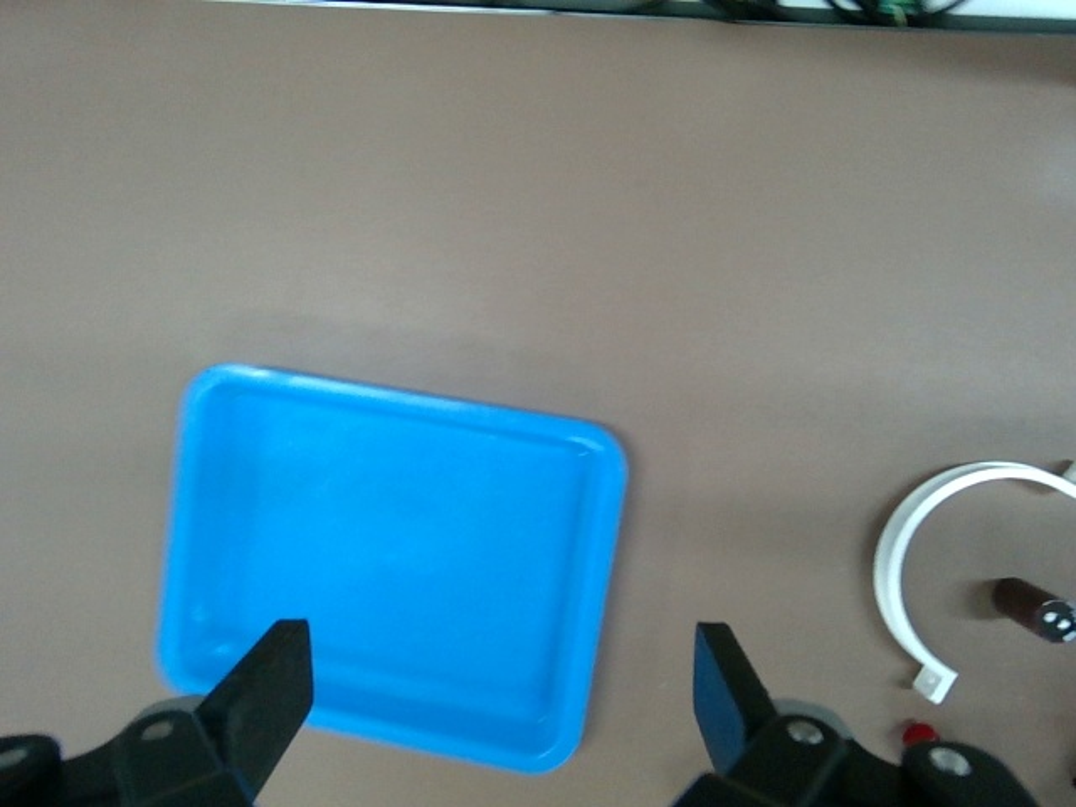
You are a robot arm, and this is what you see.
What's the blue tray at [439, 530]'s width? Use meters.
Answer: Just about 0.333 m.
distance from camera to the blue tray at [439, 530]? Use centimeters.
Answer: I'd say 50.3 cm.
